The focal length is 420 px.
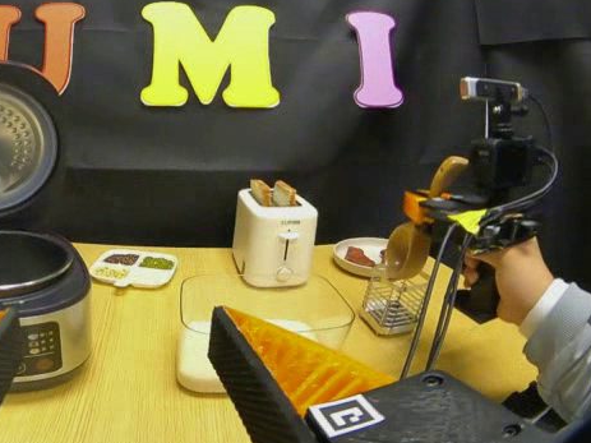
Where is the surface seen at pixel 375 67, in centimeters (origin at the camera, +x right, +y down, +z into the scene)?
(22.4, -40.6, 93.9)

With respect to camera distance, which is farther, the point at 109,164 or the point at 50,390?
the point at 109,164

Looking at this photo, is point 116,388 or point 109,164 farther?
point 109,164

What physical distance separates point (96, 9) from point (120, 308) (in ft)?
2.43

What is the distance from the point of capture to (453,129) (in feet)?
3.22

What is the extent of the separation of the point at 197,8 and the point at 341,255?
710 millimetres

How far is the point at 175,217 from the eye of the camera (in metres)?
0.94

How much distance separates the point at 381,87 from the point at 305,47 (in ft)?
0.71

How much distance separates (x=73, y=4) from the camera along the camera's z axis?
69.2 cm

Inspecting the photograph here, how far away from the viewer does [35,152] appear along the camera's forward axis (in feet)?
1.37

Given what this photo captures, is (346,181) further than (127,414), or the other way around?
(346,181)

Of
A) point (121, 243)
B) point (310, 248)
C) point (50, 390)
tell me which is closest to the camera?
point (50, 390)

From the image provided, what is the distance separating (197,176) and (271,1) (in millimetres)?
523

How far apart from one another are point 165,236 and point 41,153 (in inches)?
21.36

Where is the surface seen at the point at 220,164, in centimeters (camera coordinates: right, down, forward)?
(-17.7, -15.4, 94.1)

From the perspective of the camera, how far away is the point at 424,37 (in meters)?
0.93

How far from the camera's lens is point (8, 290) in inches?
11.60

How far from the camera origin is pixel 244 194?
0.79 m

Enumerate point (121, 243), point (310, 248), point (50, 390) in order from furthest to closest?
1. point (121, 243)
2. point (310, 248)
3. point (50, 390)

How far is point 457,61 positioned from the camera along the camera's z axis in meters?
0.93

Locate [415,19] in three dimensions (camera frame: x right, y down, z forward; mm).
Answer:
(358, -538, 911)

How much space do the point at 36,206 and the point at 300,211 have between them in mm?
410

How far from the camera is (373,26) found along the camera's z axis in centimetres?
91.1
